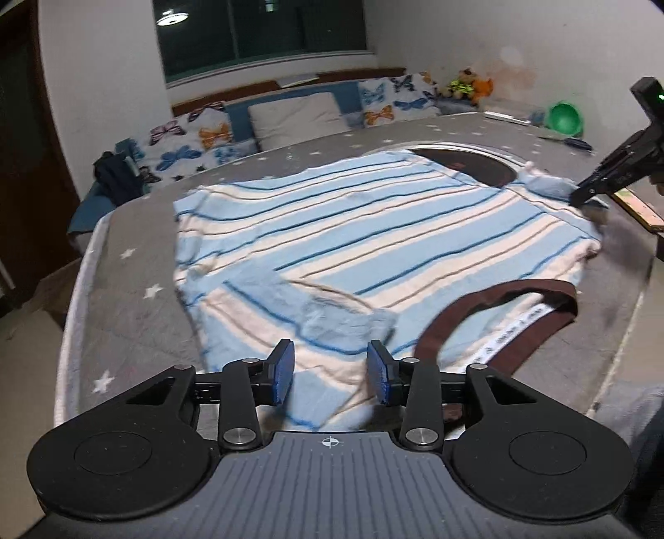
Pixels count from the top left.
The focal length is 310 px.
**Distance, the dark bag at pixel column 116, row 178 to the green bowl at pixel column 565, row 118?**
roughly 2.41 metres

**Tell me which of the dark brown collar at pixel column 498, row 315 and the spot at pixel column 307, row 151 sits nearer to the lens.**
the dark brown collar at pixel column 498, row 315

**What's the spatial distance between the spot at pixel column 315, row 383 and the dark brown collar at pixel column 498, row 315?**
roughly 0.12 metres

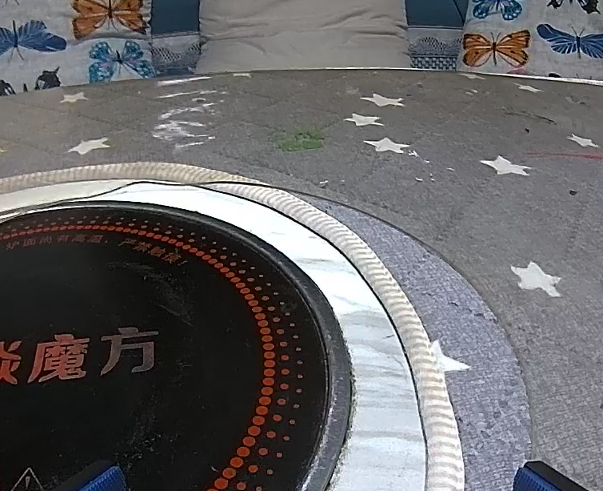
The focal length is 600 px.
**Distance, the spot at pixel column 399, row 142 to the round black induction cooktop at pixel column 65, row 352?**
roughly 0.24 metres

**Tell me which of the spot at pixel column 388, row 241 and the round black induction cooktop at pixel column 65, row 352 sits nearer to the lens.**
the round black induction cooktop at pixel column 65, row 352

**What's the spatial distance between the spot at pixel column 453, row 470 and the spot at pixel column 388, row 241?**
roughly 0.12 metres

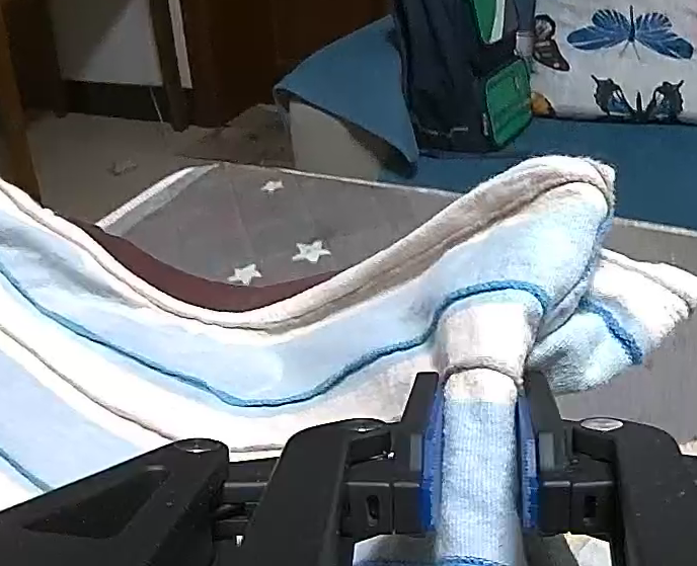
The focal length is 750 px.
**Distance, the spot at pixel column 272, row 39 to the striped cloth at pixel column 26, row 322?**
roughly 2.54 metres

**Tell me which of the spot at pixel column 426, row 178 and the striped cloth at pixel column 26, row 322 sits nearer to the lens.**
the striped cloth at pixel column 26, row 322

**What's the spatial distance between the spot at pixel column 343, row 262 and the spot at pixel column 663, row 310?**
roughly 0.37 metres

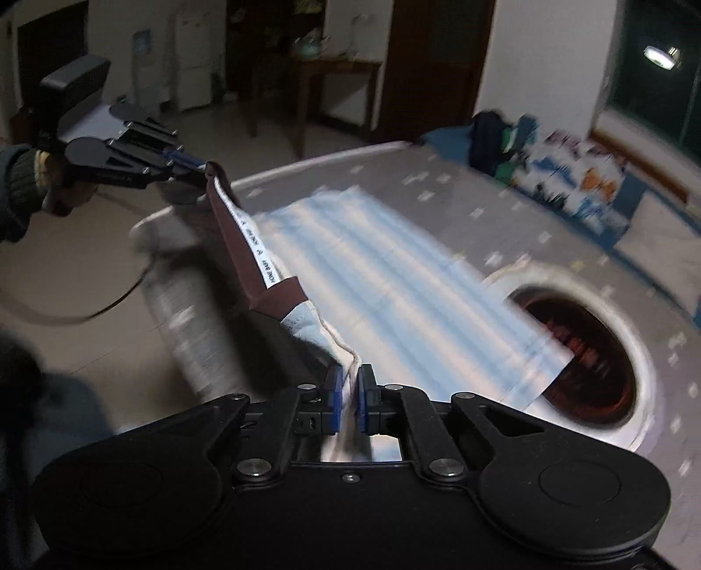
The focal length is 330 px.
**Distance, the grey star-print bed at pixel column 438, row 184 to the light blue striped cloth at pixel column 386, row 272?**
roughly 0.34 metres

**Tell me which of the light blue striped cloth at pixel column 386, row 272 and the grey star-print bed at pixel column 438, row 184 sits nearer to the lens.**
the light blue striped cloth

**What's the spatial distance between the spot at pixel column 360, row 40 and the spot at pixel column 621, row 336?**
roughly 2.83 metres

